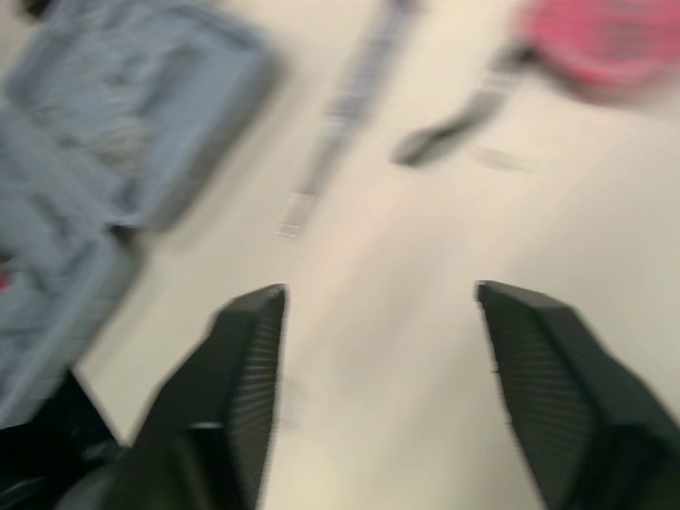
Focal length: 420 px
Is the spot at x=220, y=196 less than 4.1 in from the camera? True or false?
False.
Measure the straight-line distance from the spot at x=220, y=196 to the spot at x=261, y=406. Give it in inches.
That's roughly 6.8 in.
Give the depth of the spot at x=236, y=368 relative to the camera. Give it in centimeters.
Estimated at 6.5 cm.
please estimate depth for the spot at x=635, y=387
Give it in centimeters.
Looks like 6.3 cm.
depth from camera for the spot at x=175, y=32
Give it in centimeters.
The camera is 25.3 cm from the spot at x=175, y=32.
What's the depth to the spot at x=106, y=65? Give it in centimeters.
Depth: 27.2 cm.
